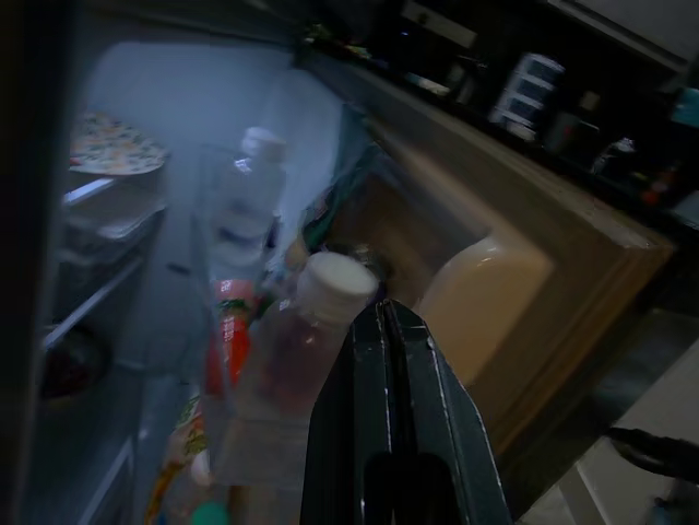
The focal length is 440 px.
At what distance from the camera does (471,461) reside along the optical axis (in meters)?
0.066

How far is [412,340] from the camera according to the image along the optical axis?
8.3 centimetres

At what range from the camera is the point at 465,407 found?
73mm

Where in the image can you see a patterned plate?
(115,148)

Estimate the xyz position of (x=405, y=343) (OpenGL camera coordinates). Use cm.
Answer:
(1.0, -1.5, -8.2)

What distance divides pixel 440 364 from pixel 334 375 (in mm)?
20

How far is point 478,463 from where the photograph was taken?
0.216 feet

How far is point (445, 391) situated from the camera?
7.4cm

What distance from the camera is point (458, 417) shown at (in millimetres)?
71

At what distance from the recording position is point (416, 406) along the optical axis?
0.071m

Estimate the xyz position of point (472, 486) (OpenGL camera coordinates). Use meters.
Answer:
(0.018, -0.033, -0.063)

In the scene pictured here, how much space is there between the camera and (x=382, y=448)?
0.066 metres
